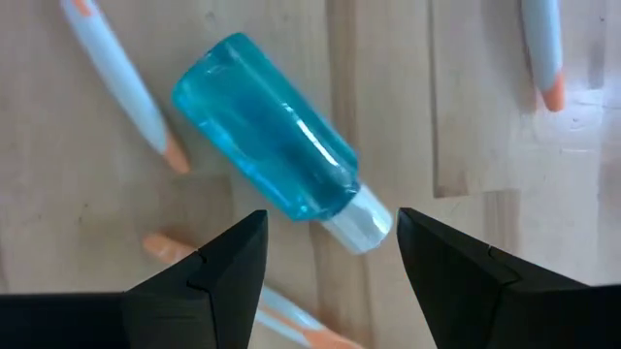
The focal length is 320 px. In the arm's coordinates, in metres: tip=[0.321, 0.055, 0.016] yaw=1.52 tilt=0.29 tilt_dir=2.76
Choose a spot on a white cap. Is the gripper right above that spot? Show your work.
White cap: pixel (361, 222)
Where the gripper would land: (336, 220)
Gap right in the picture ≈ 0.010 m
Gap up in the picture ≈ 0.000 m
Picture right, in the arm's axes = (cos(yaw), sin(yaw)) = (cos(1.52), sin(1.52)) = (0.051, 0.999)
Picture up, in the arm's axes = (-sin(yaw), cos(yaw)) = (-0.999, 0.051)
Move = gap right × picture right + gap up × picture up = 0.010 × (0.051, 0.999) + 0.000 × (-0.999, 0.051) = (0.001, 0.010) m
Goal = tip + move = (0.321, 0.055) + (0.001, 0.010) = (0.322, 0.065) m
Distance to move = √(0.001² + 0.010²) = 0.010 m
Lined up (within 0.02 m)? 0.010 < 0.02, so yes
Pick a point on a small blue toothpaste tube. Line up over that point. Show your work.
Small blue toothpaste tube: pixel (273, 145)
Where the gripper would land: (336, 220)
Gap right in the picture ≈ -0.022 m
Gap up in the picture ≈ 0.027 m
Picture right, in the arm's axes = (cos(yaw), sin(yaw)) = (cos(1.52), sin(1.52)) = (0.051, 0.999)
Picture up, in the arm's axes = (-sin(yaw), cos(yaw)) = (-0.999, 0.051)
Move = gap right × picture right + gap up × picture up = -0.022 × (0.051, 0.999) + 0.027 × (-0.999, 0.051) = (-0.028, -0.021) m
Goal = tip + move = (0.321, 0.055) + (-0.028, -0.021) = (0.293, 0.034) m
Distance to move = √((-0.028)² + (-0.021)²) = 0.035 m
Lined up before moving (within 0.02 m)? 0.035 ≥ 0.02, so no
